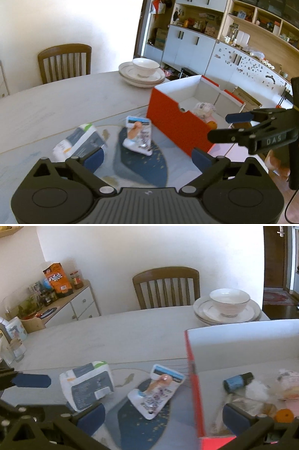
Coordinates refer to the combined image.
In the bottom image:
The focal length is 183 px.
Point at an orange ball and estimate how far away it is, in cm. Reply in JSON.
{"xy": [284, 415], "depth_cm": 24.2}
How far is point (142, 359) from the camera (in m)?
0.457
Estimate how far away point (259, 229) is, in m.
0.848
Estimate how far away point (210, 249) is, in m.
1.016
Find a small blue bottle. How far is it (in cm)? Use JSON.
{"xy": [237, 381], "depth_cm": 32.1}
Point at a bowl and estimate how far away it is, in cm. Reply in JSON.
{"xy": [228, 305], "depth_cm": 43.4}
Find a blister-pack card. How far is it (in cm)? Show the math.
Pixel: (155, 393)
Endpoints: (137, 410), (174, 369)
Apparent span = √((174 − 137)² + (410 − 369)²) = 55 px
Physical span ≈ 11.2 cm
Distance = focal length × physical span ÷ apparent span = 183 × 11.2 ÷ 55 = 37.3 cm
